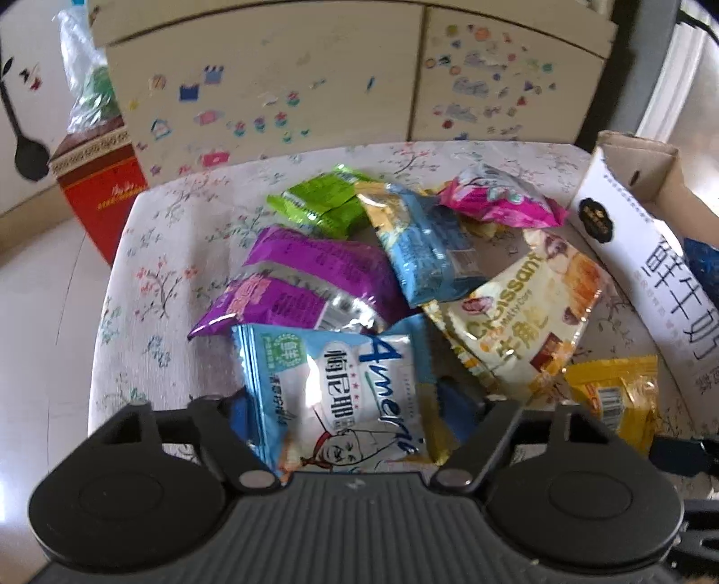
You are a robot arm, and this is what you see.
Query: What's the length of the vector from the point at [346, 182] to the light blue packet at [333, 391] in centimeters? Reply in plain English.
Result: Straight-line distance, the point at [346, 182] to the light blue packet at [333, 391]: 17.8 cm.
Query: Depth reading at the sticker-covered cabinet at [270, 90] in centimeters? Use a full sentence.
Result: The picture puts the sticker-covered cabinet at [270, 90] at a depth of 23.3 cm.
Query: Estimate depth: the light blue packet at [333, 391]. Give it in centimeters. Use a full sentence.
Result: The light blue packet at [333, 391] appears at a camera distance of 11.6 cm.
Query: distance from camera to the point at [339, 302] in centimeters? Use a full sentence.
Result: The point at [339, 302] sits 15.1 cm from the camera.
